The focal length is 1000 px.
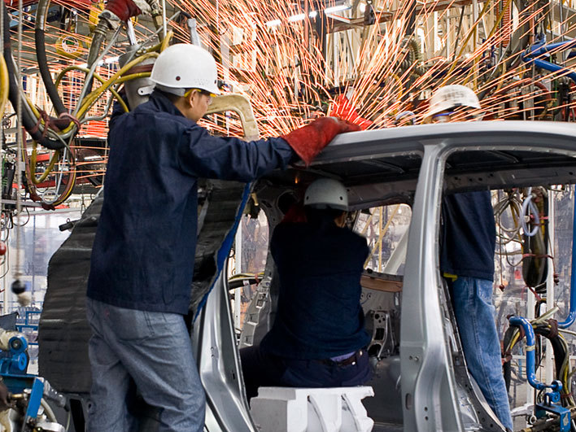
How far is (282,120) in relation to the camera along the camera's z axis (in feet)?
21.3

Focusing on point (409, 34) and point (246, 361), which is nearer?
point (246, 361)

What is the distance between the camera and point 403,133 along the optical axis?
137 inches

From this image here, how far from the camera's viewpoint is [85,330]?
13.3 ft

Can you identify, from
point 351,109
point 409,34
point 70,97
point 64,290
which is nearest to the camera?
point 64,290

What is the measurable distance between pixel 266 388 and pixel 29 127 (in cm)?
154

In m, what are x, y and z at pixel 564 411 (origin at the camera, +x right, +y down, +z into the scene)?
(1.34, 0.95, 4.86)

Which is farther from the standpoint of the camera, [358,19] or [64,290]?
[358,19]

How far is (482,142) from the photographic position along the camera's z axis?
3.26m

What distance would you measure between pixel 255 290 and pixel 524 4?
2973mm

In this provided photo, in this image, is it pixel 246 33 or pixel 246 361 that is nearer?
pixel 246 361

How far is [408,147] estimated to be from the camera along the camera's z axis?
136 inches

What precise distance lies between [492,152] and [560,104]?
2.80 meters

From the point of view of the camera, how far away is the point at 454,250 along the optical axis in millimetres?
5014

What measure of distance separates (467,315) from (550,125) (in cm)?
203

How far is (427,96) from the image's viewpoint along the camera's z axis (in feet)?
23.6

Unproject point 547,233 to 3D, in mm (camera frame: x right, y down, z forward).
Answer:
(1804, 122, 7000)

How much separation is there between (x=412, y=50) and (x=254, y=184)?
128 inches

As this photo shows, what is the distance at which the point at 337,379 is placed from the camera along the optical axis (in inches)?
167

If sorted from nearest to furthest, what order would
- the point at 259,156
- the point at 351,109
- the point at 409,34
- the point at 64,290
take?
the point at 259,156 → the point at 64,290 → the point at 351,109 → the point at 409,34

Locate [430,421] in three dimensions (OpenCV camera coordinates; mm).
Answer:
(456, 658, 3175)

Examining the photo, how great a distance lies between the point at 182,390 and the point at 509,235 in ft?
15.3

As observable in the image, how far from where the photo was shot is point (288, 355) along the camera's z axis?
425 cm
